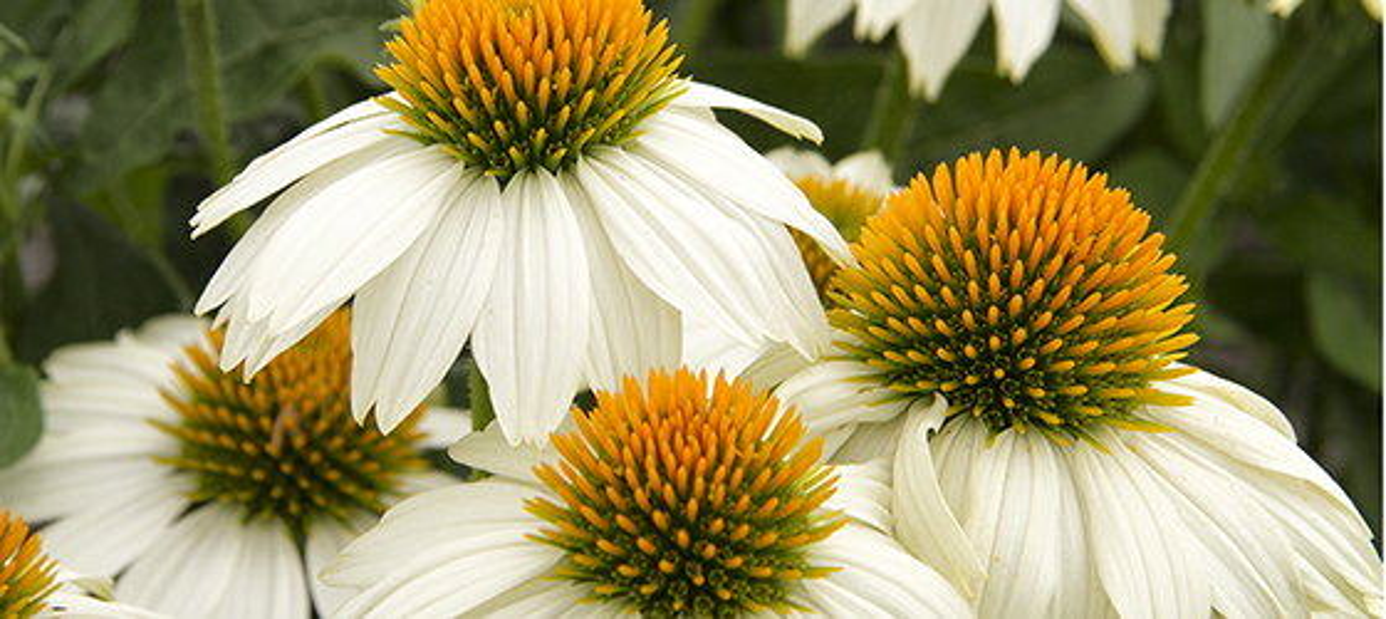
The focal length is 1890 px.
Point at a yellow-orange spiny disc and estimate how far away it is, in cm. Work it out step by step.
Location: (1018, 298)
Edges: (855, 253), (1194, 340)
Size in pixels = √((1194 − 855)² + (340 − 253)²) = 350 px
Real size ≈ 3.8 cm
Depth = focal length × real size ÷ size in pixels = 1890 × 3.8 ÷ 350 = 20.5 cm
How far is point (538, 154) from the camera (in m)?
0.20
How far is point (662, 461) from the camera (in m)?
0.19
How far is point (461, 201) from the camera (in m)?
0.20
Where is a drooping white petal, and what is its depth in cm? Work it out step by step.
Location: (535, 310)
Edges: (528, 439), (543, 169)
Size in pixels = √((543 − 528)² + (439 − 169)²) = 270 px
Real size ≈ 2.7 cm
Depth = focal length × real size ÷ size in pixels = 1890 × 2.7 ÷ 270 = 18.9 cm
